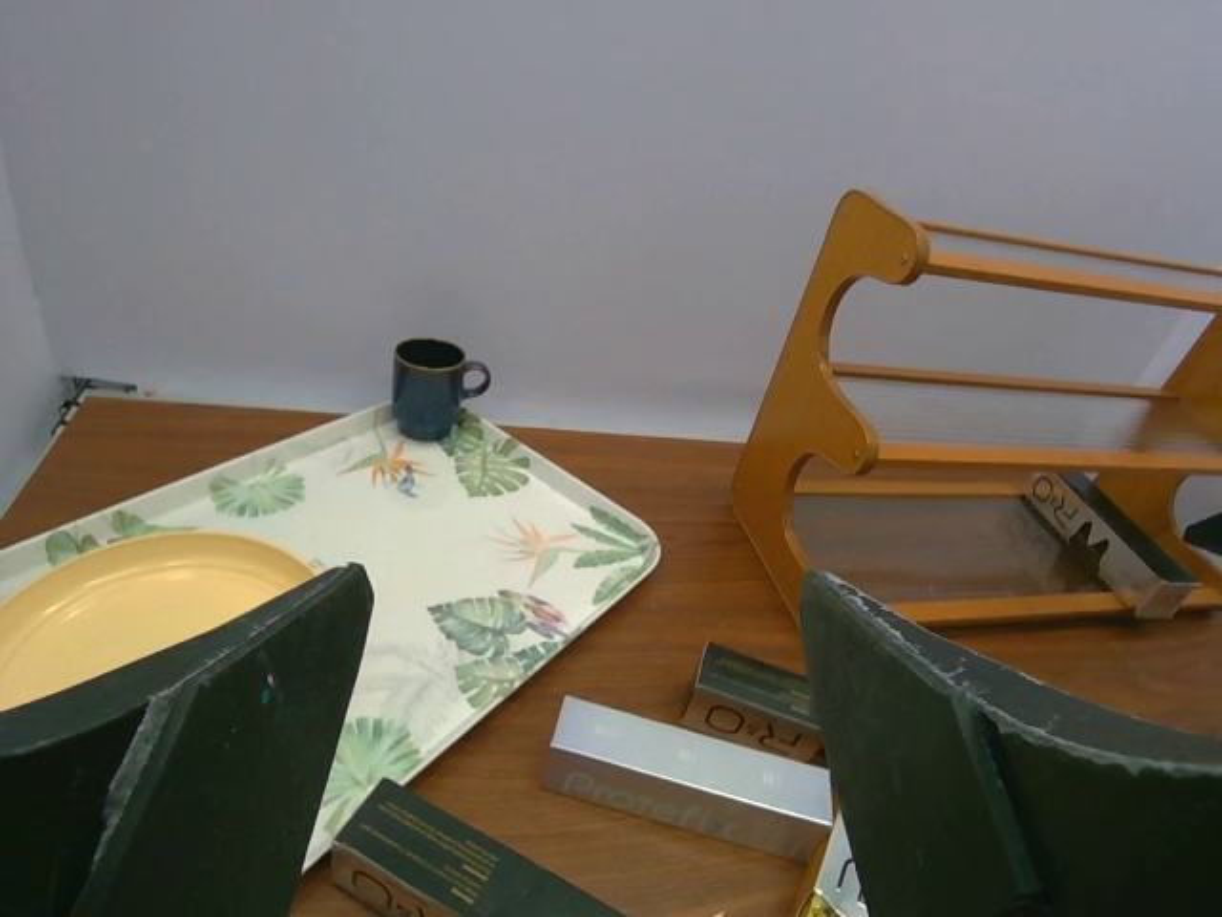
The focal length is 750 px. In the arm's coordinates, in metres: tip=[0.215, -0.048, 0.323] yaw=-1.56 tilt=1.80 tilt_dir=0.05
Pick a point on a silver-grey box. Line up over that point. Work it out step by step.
Silver-grey box: pixel (625, 763)
Where the gripper would land: below the image
Gap right in the image ≈ 0.070 m
Gap up in the image ≈ 0.143 m
Image right, in the arm's axes = (cos(yaw), sin(yaw)) = (cos(-1.56), sin(-1.56)) = (0.011, -1.000)
Image up, in the arm's axes = (-sin(yaw), cos(yaw)) = (1.000, 0.011)
Move = gap right · image right + gap up · image up = 0.070 · (0.011, -1.000) + 0.143 · (1.000, 0.011) = (0.144, -0.068) m
New position = tip + move = (0.215, -0.048) + (0.144, -0.068) = (0.359, -0.116) m
Length of the move = √(0.144² + (-0.068)²) = 0.159 m
Lined up to begin with (within 0.02 m)? 0.159 ≥ 0.02, so no
